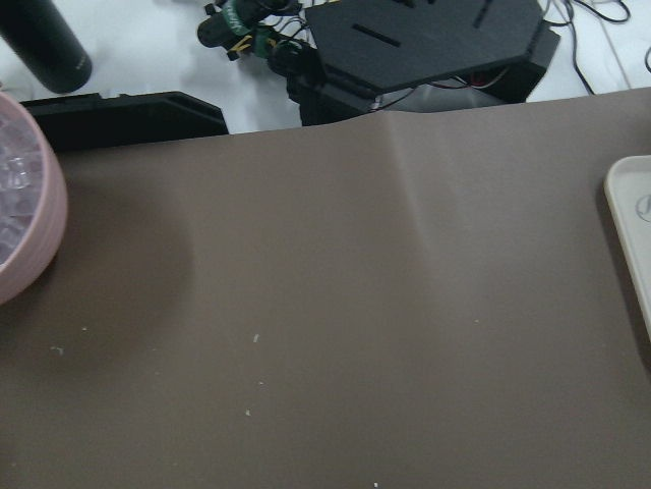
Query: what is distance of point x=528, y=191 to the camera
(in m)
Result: ~0.450 m
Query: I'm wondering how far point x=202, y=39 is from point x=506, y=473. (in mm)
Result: ~549 mm
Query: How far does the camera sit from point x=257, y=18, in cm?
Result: ~54.1 cm
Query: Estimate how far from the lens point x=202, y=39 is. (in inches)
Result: ~22.2 in
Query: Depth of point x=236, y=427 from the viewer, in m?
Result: ~0.380 m
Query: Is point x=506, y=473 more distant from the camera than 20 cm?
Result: yes
